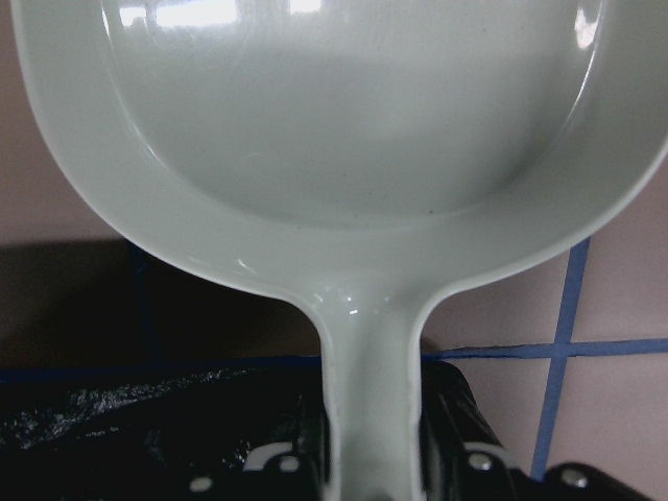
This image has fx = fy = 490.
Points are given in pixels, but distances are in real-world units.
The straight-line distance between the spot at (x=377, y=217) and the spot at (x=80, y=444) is 6.3 inches.
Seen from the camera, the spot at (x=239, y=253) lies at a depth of 6.9 inches.
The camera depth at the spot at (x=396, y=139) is 8.1 inches.
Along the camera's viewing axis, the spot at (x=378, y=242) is 7.6 inches out.
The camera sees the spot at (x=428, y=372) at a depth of 10.6 inches.
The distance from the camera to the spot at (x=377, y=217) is 8.2 inches.
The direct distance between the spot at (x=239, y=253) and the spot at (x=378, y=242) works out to 2.2 inches.
